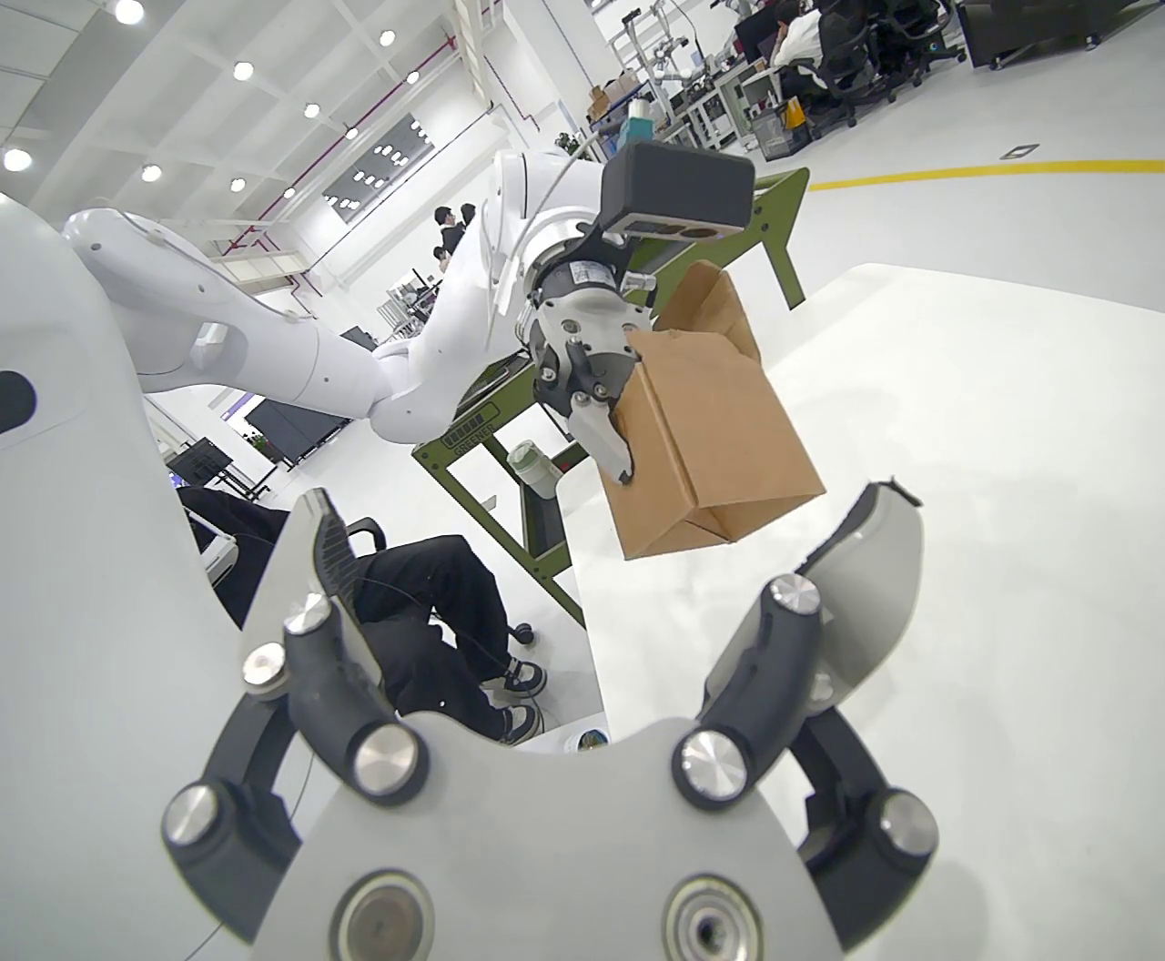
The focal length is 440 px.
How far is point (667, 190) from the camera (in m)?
0.184
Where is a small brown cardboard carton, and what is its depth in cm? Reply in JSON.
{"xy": [717, 455], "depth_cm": 19.9}
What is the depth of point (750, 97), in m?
3.923
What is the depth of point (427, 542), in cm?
107.0
